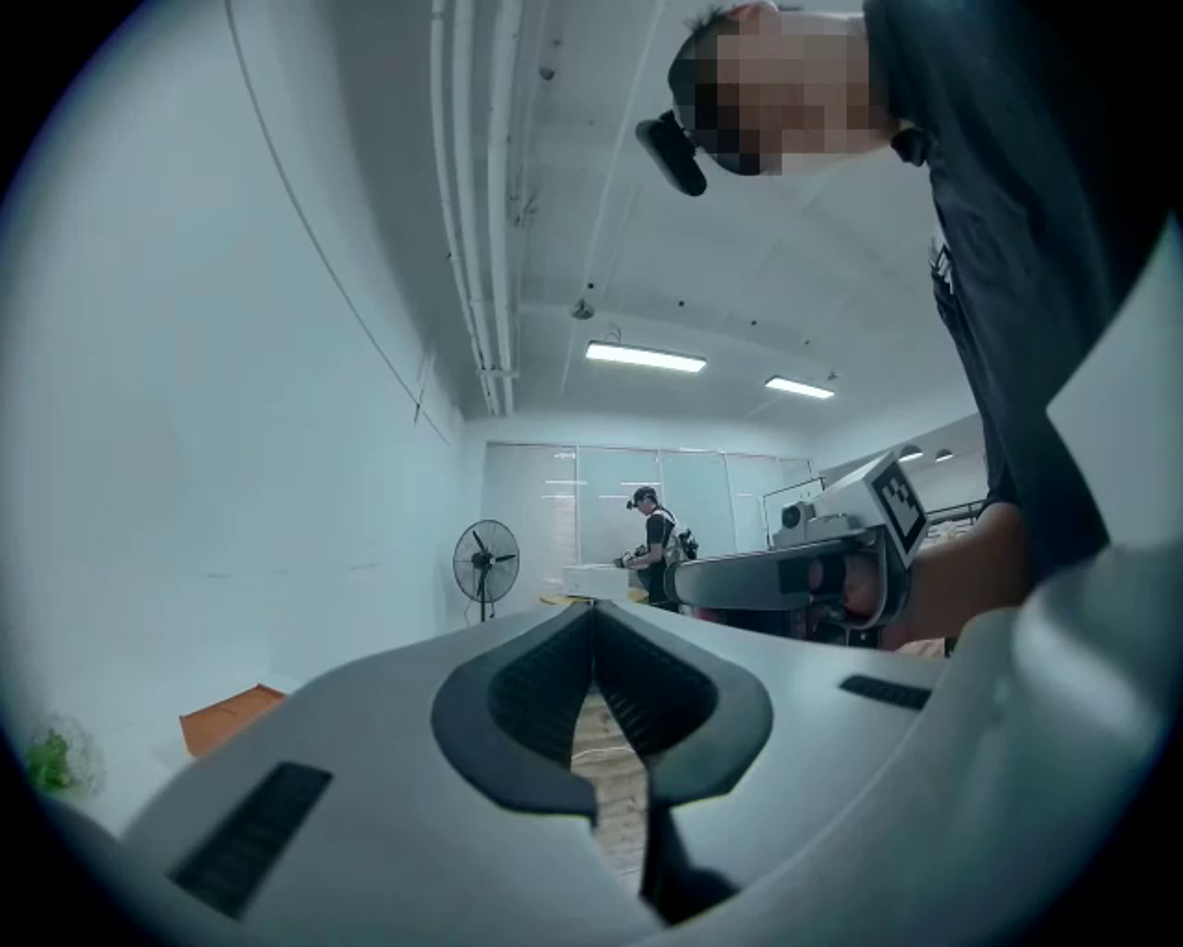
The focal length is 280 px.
Q: Give me the range from the camera to the fan. (in feet) A rough figure will do. Number only.
A: 8
Q: 3 feet wide hole, the fan pass or not
Answer yes or no.
A: yes
